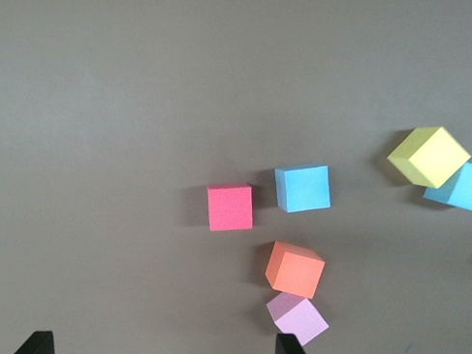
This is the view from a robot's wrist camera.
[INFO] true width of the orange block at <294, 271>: 0.08 metres
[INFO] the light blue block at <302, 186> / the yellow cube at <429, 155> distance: 0.18 metres
